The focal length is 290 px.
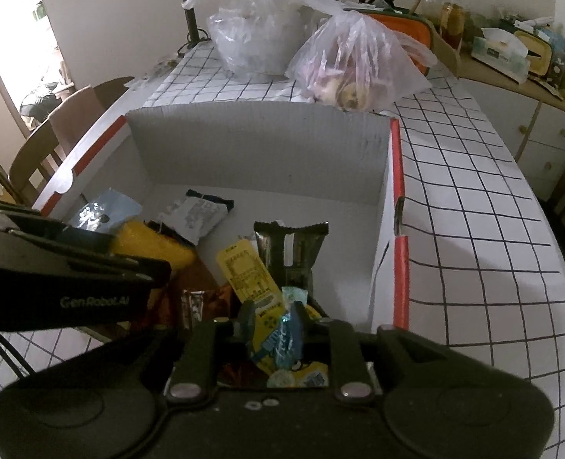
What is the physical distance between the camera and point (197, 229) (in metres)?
0.261

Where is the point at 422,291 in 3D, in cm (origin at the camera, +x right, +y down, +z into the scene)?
(12.4, 5.4, 23.0)

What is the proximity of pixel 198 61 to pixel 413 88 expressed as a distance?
1.655 ft

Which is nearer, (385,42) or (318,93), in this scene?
(385,42)

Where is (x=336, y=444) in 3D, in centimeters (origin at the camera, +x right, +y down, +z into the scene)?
(1.0, 3.7, 4.0)

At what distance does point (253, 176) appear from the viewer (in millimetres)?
300

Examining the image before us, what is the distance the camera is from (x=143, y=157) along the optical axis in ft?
1.002

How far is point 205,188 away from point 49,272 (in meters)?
0.270

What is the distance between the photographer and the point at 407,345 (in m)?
0.077

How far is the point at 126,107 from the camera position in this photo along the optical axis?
1.704 ft

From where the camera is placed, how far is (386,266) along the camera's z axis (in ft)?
0.553

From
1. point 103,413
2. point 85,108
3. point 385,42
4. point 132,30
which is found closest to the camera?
point 103,413

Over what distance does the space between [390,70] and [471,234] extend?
0.251 meters

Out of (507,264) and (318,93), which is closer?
(507,264)

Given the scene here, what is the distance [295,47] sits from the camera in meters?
0.457

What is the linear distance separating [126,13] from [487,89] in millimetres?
1075

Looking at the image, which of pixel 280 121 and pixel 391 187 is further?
pixel 280 121

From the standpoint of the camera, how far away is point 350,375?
0.200 feet

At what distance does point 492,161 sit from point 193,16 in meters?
0.757

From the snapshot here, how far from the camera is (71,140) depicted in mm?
591

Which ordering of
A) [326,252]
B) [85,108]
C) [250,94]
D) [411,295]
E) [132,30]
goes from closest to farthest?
[411,295], [326,252], [250,94], [85,108], [132,30]

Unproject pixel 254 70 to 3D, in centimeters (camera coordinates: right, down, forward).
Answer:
(-5.1, -30.4, 49.1)

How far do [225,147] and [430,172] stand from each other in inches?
9.58
